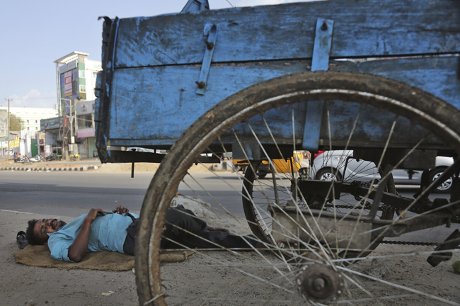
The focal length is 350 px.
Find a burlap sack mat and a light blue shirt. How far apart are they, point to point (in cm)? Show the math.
Burlap sack mat: pixel (89, 259), depth: about 213.1 cm
Light blue shirt: pixel (98, 234), depth: about 224.6 cm
Gap across the image: about 12.3 cm
Depth gap = 224.6 - 213.1 = 11.5 cm
Straight-line distance = sqrt(gap across the image^2 + depth gap^2) = sqrt(12.3^2 + 11.5^2) = 16.8 cm
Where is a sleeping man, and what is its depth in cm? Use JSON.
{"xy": [124, 233], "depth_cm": 223.0}
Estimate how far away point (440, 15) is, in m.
1.185
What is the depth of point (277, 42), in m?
1.286
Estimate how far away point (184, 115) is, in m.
1.347
